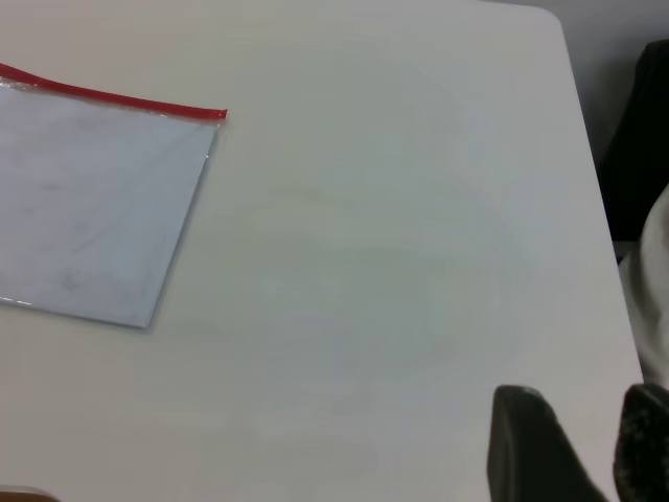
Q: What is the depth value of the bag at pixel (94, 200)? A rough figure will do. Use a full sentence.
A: The bag at pixel (94, 200) is at a depth of 55 centimetres.
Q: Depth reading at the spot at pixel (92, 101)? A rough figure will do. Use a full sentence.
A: Measured from the camera, the spot at pixel (92, 101) is 61 centimetres away.
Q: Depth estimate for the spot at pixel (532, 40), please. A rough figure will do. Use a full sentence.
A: The distance from the camera to the spot at pixel (532, 40) comes out to 72 centimetres.
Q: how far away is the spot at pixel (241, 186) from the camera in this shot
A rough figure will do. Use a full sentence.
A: The estimated depth of the spot at pixel (241, 186) from the camera is 58 centimetres.
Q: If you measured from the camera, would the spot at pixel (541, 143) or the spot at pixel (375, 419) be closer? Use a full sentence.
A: Between the spot at pixel (541, 143) and the spot at pixel (375, 419), the lens is nearest to the spot at pixel (375, 419).
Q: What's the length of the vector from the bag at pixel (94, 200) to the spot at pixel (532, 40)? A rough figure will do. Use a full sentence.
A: Between the bag at pixel (94, 200) and the spot at pixel (532, 40), the distance is 50 centimetres.
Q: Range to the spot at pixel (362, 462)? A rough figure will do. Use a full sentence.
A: The distance from the camera to the spot at pixel (362, 462) is 46 centimetres.
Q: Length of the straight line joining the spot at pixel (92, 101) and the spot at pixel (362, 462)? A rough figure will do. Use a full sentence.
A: distance from the spot at pixel (92, 101) to the spot at pixel (362, 462) is roughly 42 centimetres
